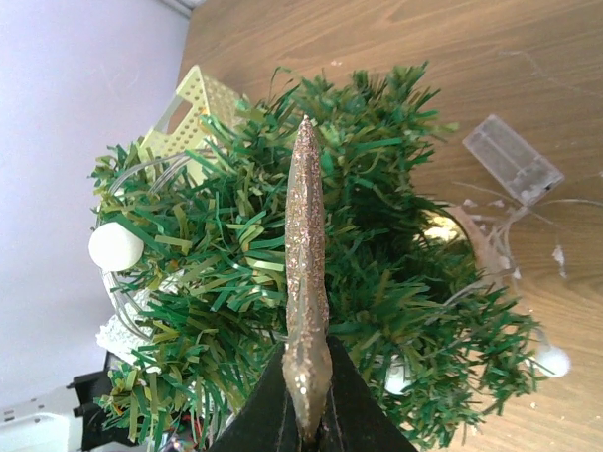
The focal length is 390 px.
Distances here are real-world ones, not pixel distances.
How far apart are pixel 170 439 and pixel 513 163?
559mm

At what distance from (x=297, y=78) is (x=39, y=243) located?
554 mm

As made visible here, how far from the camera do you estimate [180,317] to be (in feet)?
0.424

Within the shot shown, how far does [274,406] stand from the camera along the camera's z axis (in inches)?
2.43

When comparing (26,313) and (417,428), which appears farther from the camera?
(26,313)

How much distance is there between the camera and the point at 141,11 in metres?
0.820

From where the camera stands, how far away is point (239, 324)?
14.0cm

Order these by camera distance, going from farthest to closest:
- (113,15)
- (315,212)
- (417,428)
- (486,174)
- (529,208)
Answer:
(113,15), (486,174), (529,208), (417,428), (315,212)

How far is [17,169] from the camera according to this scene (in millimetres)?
678

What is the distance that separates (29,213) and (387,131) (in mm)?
750

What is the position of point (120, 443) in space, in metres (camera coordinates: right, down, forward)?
(-0.231, 0.279, 0.495)

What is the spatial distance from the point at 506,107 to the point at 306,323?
0.321 metres

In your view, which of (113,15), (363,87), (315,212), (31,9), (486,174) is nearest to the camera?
(315,212)

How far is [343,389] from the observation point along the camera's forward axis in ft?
0.217

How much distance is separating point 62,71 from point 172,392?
806 millimetres

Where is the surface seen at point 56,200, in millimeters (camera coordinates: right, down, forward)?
(-456, -48, 721)

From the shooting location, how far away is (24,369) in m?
0.698

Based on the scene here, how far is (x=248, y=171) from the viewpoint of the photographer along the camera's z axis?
13.0 centimetres

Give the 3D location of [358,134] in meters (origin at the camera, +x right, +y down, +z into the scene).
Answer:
(0.021, -0.033, 0.140)

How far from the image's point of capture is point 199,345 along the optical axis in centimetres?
12.5

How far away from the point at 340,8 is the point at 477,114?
0.263 m

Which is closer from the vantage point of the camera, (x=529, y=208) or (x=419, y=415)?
(x=419, y=415)

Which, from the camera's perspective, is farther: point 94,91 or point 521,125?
point 94,91
